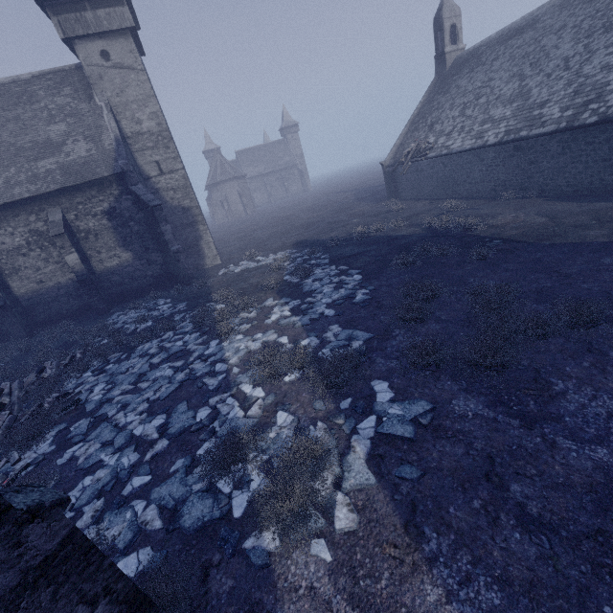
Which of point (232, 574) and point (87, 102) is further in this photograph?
point (87, 102)

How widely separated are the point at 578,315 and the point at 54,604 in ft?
28.3

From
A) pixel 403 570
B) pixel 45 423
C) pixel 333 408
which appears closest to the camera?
pixel 403 570

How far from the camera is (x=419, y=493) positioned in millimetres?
4004

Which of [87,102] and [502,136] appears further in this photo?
[87,102]

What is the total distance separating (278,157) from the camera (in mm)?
73312

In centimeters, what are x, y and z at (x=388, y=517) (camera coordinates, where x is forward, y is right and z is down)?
(385, 103, 265)

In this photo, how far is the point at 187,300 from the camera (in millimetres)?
15688

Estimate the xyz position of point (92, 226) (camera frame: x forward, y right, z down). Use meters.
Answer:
(17.34, -12.11, -4.53)

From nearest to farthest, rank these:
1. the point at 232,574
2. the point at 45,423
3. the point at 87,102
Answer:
the point at 232,574 → the point at 45,423 → the point at 87,102

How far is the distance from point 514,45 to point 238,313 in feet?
75.9

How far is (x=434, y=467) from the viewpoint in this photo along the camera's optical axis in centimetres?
426

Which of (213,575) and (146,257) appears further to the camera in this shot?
(146,257)

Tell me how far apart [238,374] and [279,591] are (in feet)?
15.9

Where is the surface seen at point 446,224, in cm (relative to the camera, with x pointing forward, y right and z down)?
(1447, 662, -387)

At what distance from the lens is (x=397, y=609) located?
306 centimetres

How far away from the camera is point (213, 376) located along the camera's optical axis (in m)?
7.97

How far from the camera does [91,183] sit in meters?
16.7

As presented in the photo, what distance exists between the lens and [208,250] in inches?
860

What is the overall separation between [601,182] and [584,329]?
37.2 ft

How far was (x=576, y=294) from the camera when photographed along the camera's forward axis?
23.0 ft

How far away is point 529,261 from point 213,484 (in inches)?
396

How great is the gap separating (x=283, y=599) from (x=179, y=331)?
9626 mm
